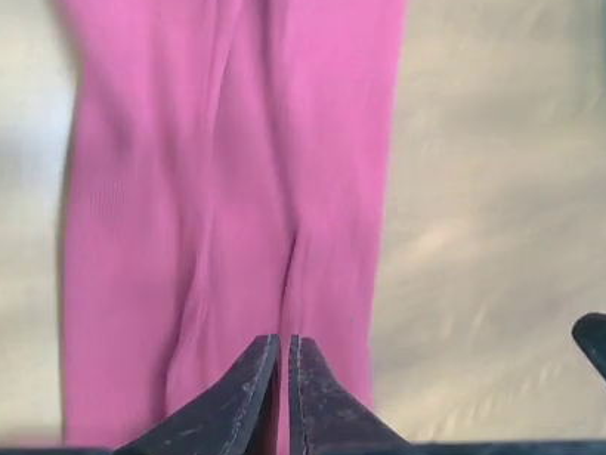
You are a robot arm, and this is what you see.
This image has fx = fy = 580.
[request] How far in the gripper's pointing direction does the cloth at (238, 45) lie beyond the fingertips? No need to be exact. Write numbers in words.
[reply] eighteen centimetres
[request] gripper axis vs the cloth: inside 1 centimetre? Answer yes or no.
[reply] no
